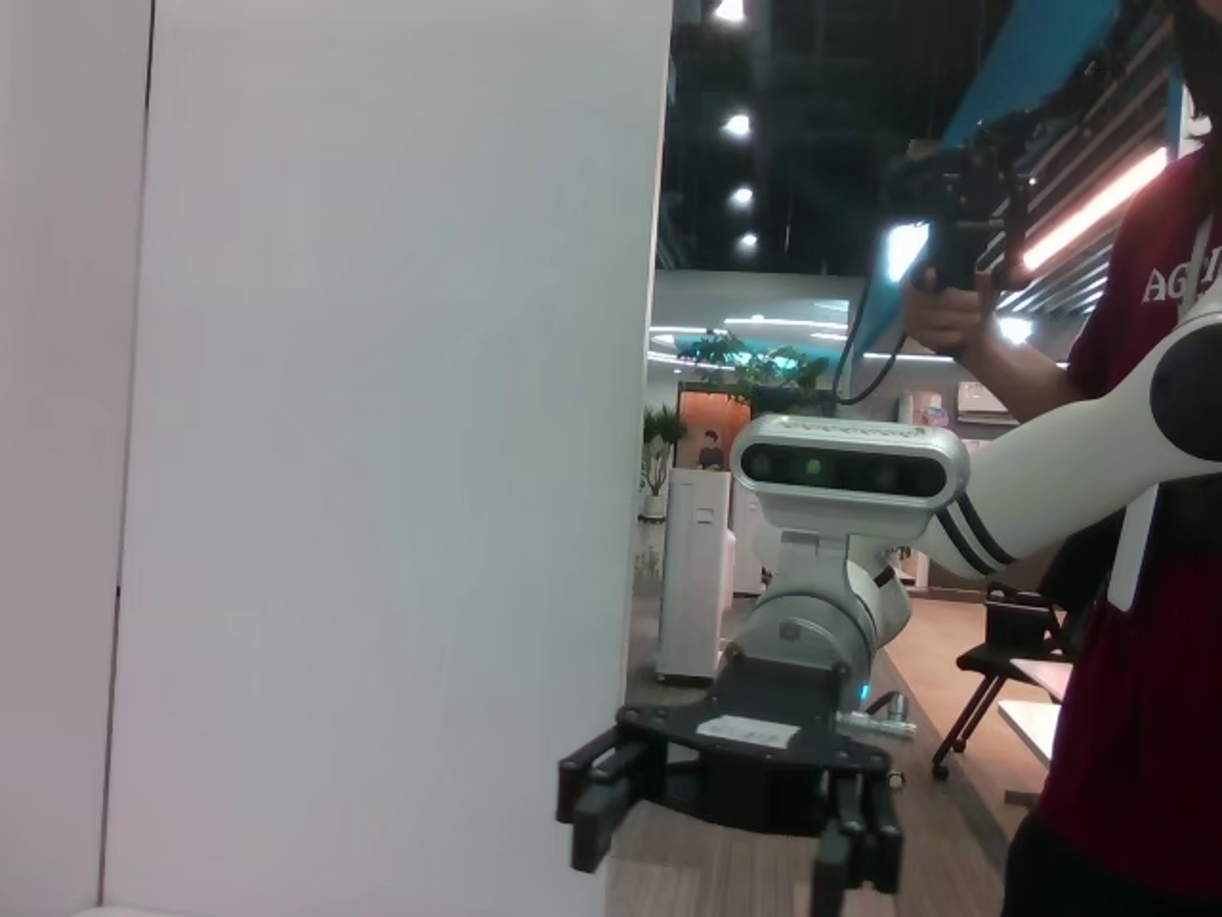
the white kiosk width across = 0.25 m
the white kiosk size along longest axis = 0.77 m
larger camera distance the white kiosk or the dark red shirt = the white kiosk
